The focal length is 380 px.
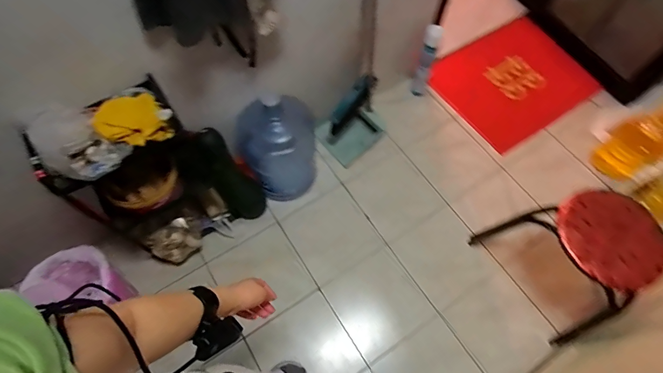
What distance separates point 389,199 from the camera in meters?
1.483

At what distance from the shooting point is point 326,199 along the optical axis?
4.853ft

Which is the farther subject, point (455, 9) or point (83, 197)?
point (455, 9)

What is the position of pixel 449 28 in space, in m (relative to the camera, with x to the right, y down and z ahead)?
(0.557, -0.749, 1.783)

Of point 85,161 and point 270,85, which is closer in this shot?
point 85,161

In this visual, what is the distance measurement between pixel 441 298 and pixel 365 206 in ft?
1.415

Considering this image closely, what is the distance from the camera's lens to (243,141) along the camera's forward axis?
1.292 metres

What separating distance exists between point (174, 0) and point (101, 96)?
0.308 meters

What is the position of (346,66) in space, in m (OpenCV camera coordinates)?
(0.050, -0.406, 1.269)

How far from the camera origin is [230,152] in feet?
4.251

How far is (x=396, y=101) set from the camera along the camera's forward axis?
5.484 feet

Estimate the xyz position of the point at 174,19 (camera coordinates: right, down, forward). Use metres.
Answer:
(-0.351, -0.374, 0.843)

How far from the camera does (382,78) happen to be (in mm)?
1632

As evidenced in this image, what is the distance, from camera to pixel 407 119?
5.364ft

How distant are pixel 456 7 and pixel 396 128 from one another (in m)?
0.735

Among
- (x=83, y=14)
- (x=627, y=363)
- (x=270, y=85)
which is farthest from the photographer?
(x=270, y=85)

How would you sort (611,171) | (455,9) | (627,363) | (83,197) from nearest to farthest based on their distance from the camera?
(627,363), (83,197), (611,171), (455,9)

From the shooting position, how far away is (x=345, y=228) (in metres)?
1.436

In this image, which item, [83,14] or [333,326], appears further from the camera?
[333,326]

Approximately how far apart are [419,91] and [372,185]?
0.477 metres

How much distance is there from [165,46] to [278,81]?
38.8cm

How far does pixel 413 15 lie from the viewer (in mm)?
1419

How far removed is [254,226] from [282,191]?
0.559 ft
